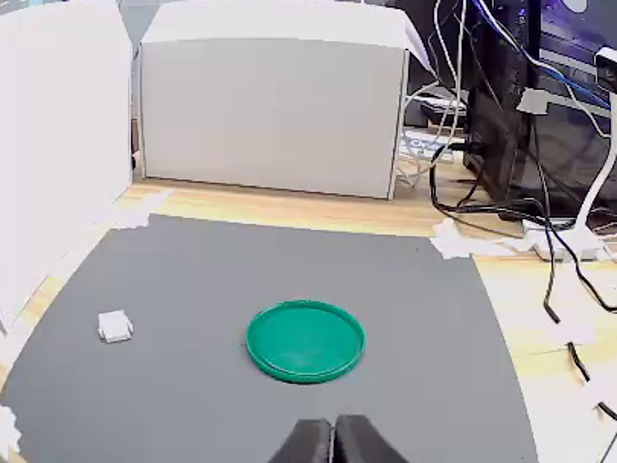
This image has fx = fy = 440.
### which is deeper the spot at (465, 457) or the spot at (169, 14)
the spot at (169, 14)

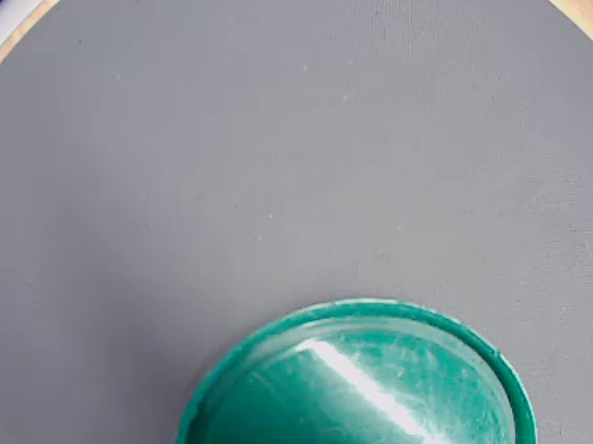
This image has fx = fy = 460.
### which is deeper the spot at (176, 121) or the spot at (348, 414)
the spot at (176, 121)

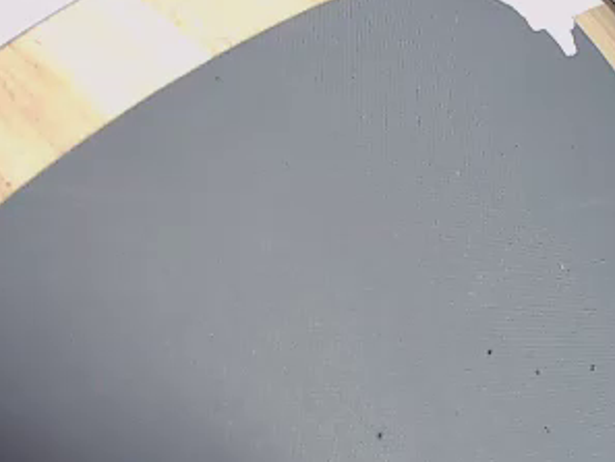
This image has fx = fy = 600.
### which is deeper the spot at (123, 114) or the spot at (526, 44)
the spot at (526, 44)

